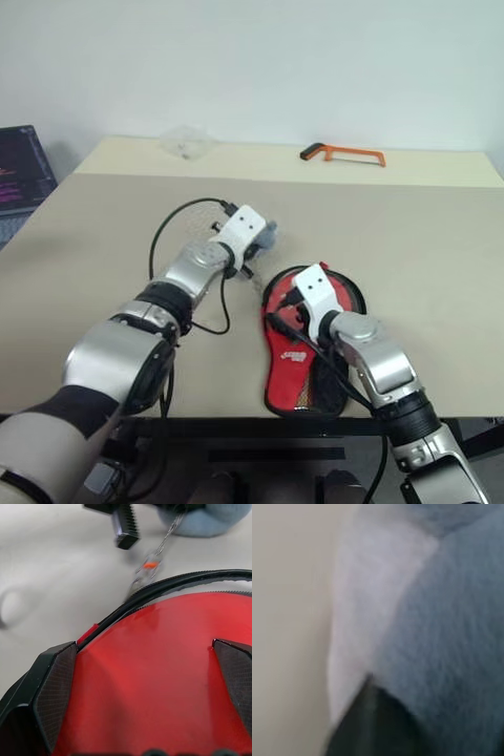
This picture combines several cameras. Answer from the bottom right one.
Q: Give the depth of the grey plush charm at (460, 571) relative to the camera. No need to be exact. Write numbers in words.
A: seven centimetres
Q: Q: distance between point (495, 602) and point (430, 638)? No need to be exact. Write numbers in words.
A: one centimetre
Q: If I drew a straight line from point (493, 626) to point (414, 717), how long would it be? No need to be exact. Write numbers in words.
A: two centimetres
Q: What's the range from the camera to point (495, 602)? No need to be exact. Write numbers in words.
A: seven centimetres
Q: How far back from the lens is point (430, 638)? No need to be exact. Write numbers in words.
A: seven centimetres
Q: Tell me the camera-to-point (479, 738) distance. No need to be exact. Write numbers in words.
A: seven centimetres
